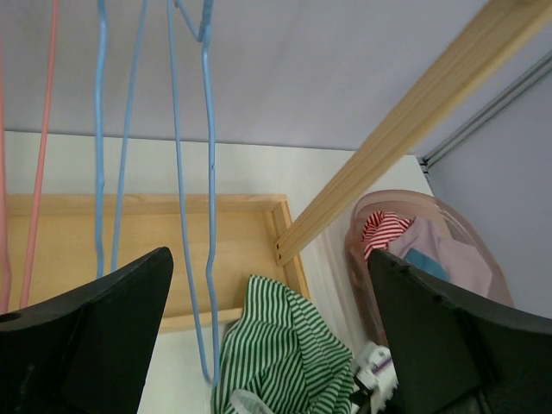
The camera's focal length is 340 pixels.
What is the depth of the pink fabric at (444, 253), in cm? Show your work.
Real size ≈ 21.8 cm
Edge pixels: (403, 233), (491, 277)
Apparent size = sqrt((491 - 403)^2 + (277 - 233)^2) = 98 px
Depth = focal length * real size / apparent size = 340 * 21.8 / 98 = 75.6 cm
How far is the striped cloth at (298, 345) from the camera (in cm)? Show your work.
Real size ≈ 21.9 cm
Edge pixels: (222, 345), (343, 345)
Apparent size = 343 - 222 = 121 px
Depth = focal length * real size / apparent size = 340 * 21.9 / 121 = 61.5 cm
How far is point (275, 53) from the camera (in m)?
0.59
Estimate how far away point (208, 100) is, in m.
0.64
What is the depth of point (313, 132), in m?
0.83
